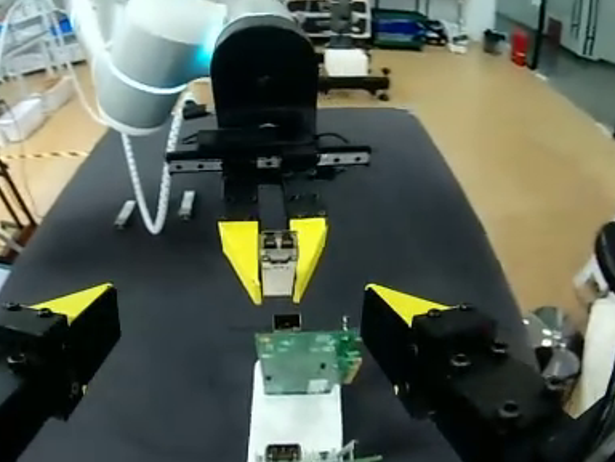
Farther one, the surface at (431, 278) or the surface at (60, 129)?
A. the surface at (431, 278) B. the surface at (60, 129)
Answer: B
In this picture, how far from the camera is the surface at (457, 85)?
A. 152.0 centimetres B. 456.7 centimetres C. 263.5 centimetres
Answer: C
From the camera's point of view, is the surface at (482, 209) more than 70 centimetres away?
A. Yes B. No
Answer: A
Checking: how far is the surface at (298, 372) from my camera right now?
A. 15.1 centimetres B. 34.4 centimetres C. 22.8 centimetres
Answer: C
Camera-to-surface at (156, 108) range?
A. 30.6 centimetres B. 15.1 centimetres C. 7.5 centimetres D. 3.7 centimetres
Answer: A
From the viewpoint of this shot, is the surface at (335, 263) under 20 centimetres away?
A. No B. Yes
Answer: A
